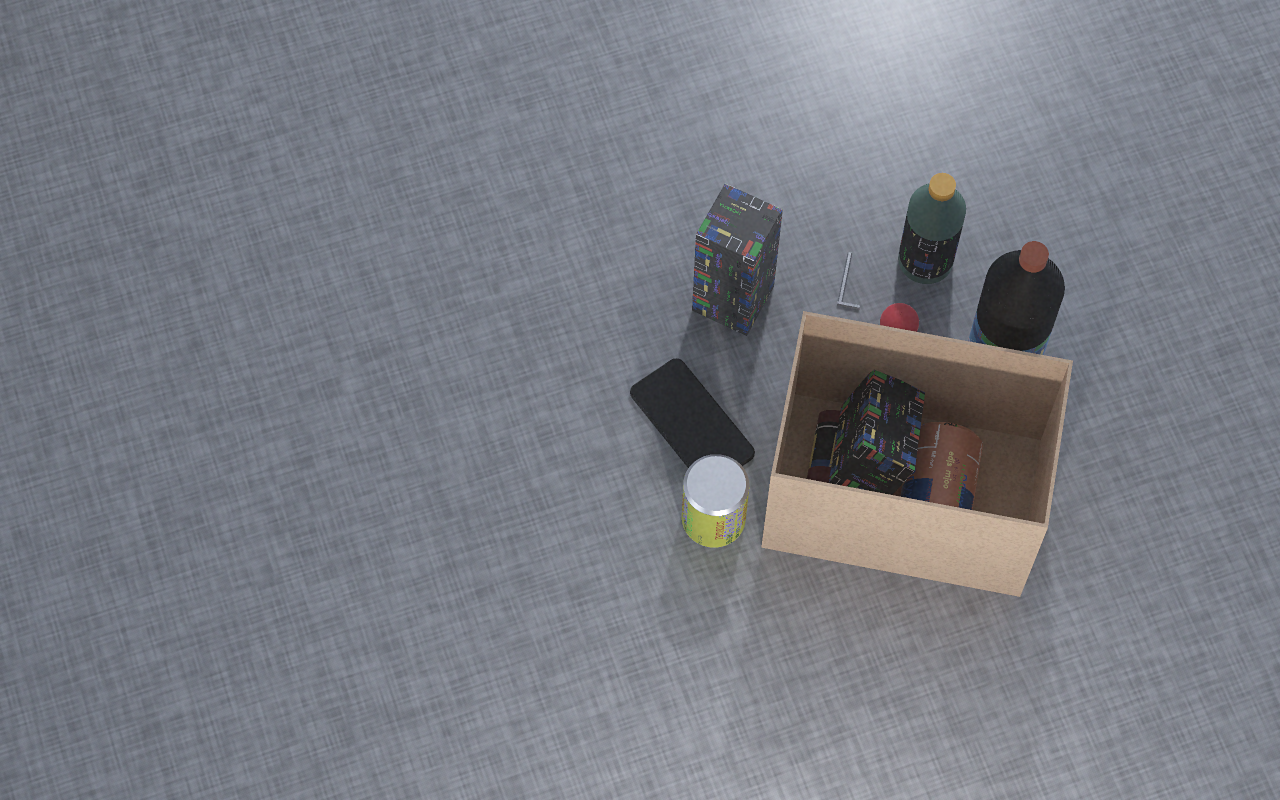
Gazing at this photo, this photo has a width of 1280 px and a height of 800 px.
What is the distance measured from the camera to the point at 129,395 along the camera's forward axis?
3.161m

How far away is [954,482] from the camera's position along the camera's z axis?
3.032 meters

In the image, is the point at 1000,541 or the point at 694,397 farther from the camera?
the point at 694,397

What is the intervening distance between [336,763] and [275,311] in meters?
0.564

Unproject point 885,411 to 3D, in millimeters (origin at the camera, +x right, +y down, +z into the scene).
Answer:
(276, 13, 3021)

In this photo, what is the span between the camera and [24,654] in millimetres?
3033

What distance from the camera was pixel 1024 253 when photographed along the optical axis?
2893 millimetres

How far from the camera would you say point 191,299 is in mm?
3212

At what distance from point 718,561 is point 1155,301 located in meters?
0.623

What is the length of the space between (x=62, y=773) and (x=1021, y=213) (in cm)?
130.7

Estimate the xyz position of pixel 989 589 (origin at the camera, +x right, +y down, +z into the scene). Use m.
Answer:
(0.398, 0.216, 3.064)

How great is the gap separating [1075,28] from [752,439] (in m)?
0.696

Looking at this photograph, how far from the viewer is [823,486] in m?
2.885

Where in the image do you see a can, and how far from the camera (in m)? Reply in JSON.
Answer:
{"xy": [715, 500], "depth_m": 2.993}

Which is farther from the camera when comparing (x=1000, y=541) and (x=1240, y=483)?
(x=1240, y=483)

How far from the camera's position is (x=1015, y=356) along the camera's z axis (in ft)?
9.689

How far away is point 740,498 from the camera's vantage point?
117.88 inches
